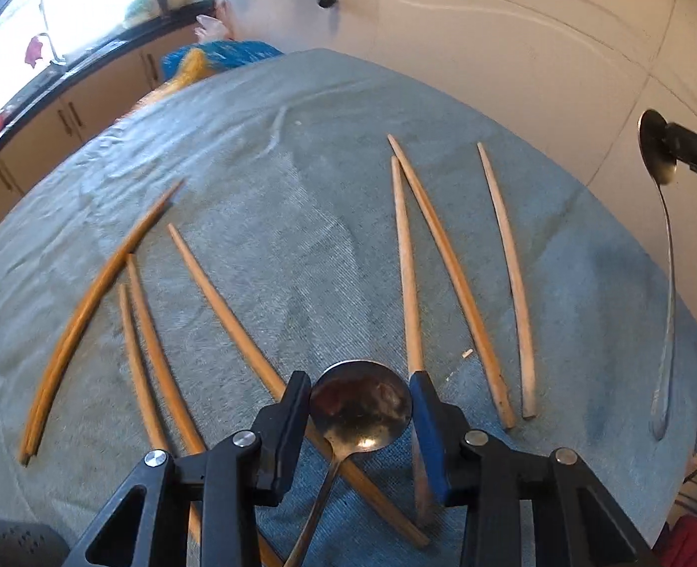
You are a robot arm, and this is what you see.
Which sits closer to the camera, the cream wall located at (538, 66) or the grey-blue cloth located at (289, 191), in this frame?
[a] the cream wall
[b] the grey-blue cloth
b
distance from camera to the spot at pixel (220, 397)?
[a] 2.5 inches
[b] 5.2 inches
[c] 11.2 inches
b
Is the steel spoon located at (361, 406) less than 10 inches away from where the picture was taken?
[a] Yes
[b] No
a
Distance from the spot at pixel (220, 397) to the cream wall located at (538, 66)?
[a] 18.5 inches
[b] 10.3 inches
[c] 5.7 inches
a
which one is more distant the spot at pixel (387, 265) or the spot at pixel (409, 160)
[a] the spot at pixel (409, 160)
[b] the spot at pixel (387, 265)
a
Using depth, how far is the grey-blue cloth located at (289, 191) from the steel spoon located at (361, 406)?
[a] 3.7 inches
[b] 6.1 inches
b
